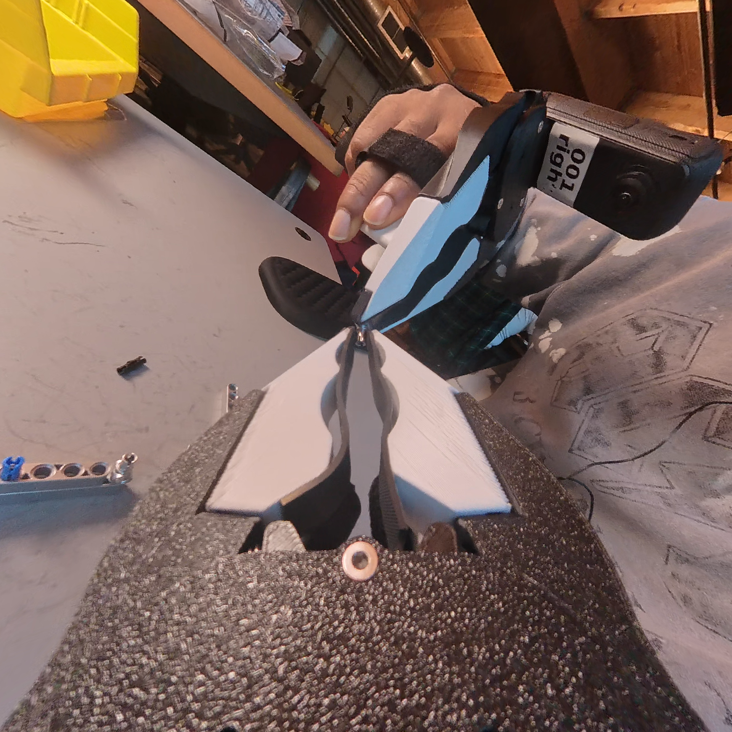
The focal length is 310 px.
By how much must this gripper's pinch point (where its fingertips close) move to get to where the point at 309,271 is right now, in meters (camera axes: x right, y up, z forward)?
(-0.076, 0.113, 0.261)

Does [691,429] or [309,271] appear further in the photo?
[309,271]

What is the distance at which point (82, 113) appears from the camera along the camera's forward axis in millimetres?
316

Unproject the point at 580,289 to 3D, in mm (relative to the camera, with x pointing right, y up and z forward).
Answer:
(217, 77, 310)

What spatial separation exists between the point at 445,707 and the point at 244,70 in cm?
66.8

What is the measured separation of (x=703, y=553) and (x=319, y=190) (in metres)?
0.891

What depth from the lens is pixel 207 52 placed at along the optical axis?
17.26 inches

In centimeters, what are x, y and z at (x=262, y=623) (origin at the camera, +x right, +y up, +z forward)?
(-1.5, -3.8, 4.5)

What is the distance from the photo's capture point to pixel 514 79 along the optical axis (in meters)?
3.387

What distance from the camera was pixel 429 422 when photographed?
0.086 metres

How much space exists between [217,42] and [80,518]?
2.005 ft

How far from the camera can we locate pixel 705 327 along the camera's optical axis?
0.218 m

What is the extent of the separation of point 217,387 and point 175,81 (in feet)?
1.801

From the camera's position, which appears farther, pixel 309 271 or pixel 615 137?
pixel 309 271

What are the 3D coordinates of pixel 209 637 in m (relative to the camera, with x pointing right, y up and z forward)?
(-0.022, -0.038, 0.043)

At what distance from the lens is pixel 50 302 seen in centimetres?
17.3

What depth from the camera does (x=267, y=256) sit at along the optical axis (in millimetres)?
405

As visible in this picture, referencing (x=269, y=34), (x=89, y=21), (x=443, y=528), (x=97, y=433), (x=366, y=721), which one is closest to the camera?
(x=366, y=721)

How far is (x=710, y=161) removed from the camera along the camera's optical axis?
0.135m

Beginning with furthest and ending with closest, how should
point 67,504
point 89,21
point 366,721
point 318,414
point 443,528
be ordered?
point 89,21
point 67,504
point 318,414
point 443,528
point 366,721

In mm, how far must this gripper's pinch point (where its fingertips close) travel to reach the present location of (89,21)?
517

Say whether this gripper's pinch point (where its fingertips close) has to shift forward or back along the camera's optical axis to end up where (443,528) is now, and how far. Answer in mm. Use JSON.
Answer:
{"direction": "back", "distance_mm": 93}

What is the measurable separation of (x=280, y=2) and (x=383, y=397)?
723 millimetres

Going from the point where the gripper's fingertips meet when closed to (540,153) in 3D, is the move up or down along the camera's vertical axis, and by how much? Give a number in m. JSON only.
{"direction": "up", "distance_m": 0.116}

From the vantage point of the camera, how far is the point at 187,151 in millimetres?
464

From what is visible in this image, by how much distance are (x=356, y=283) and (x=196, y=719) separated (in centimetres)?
131.0

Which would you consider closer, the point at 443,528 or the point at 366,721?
the point at 366,721
